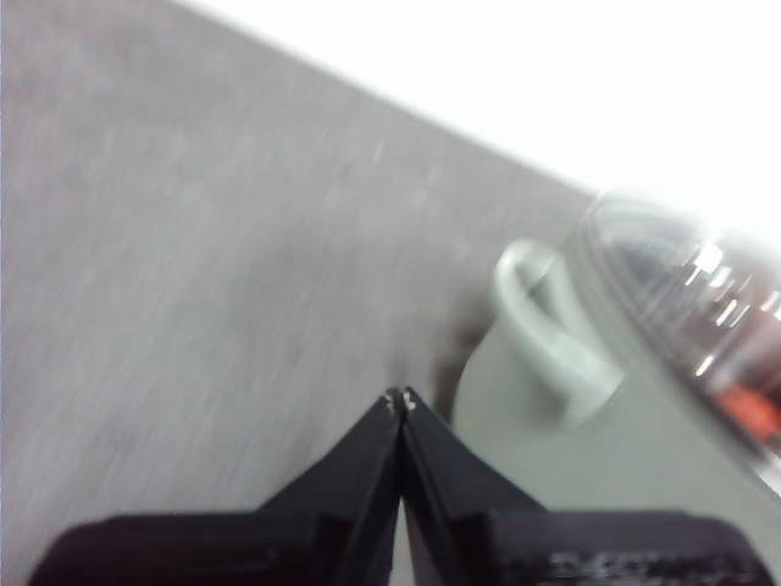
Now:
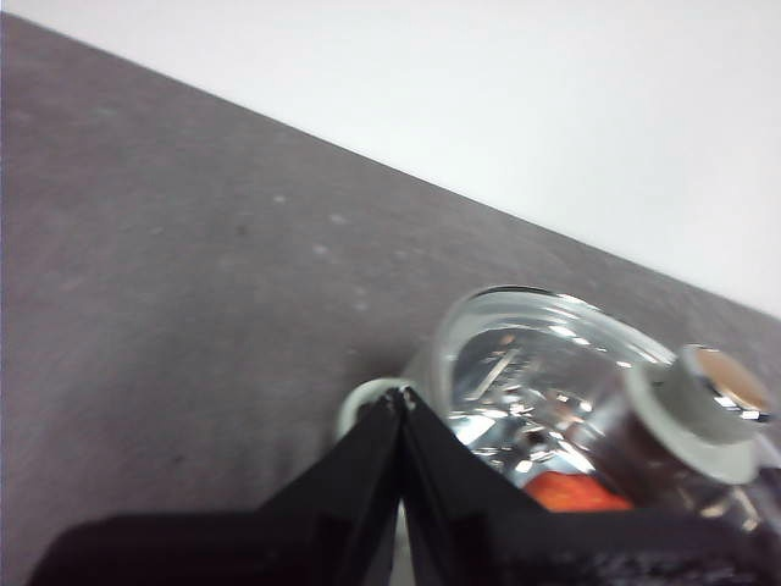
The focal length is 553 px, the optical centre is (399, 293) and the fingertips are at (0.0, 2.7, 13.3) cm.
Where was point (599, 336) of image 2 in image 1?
[748, 262]
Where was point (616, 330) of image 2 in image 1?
[764, 252]
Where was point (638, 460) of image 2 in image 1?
out of view
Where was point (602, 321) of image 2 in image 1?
[750, 241]
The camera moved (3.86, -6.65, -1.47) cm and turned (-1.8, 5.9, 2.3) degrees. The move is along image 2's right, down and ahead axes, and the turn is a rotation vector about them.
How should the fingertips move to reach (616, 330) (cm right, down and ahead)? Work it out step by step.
In image 1: (764, 252)
Lens distortion: small
Corrected for the turn = (764, 252) rotated by (1.8, -5.9, -2.3) degrees = (686, 225)
Parallax in y = 225 − 330 = -105 px
Pixels from centre = 225 − 293 = -68 px
Depth = (focal length × move down − pixels from centre × move ahead) / parallax = (553 × (-6.65) − (-68) × (-1.47)) / (-105) = (-3677.45 − 99.96) / (-105) = -3777.41 / (-105) = 36.0 cm
Right of the camera = (x − centre x) × depth / focal length = (616 − 399) × 36.0 / 553 = 14.1 cm
Down from the camera = (y − centre y) × depth / focal length = (330 − 293) × 36.0 / 553 = 2.4 cm
Offset = (right, down, depth) − fingertips = (14.1, 2.4, 36.0) − (0.0, 2.7, 13.3) = (14.1, -0.3, 22.7) cm
Is that point where the fingertips would close? no
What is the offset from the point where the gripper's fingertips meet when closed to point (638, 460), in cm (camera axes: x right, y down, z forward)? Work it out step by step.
In image 1: out of view, so can't triangulate
Depth by eye ≈ 26.8 cm
Right of the camera = (x − centre x) × depth / focal length = (638 − 399) × 26.8 / 553 = 11.6 cm
Down from the camera = (y − centre y) × depth / focal length = (460 − 293) × 26.8 / 553 = 8.1 cm
Offset = (right, down, depth) − fingertips = (11.6, 8.1, 26.8) − (0.0, 2.7, 13.3) = (11.6, 5.4, 13.5) cm
Is that point where the fingertips would close? no
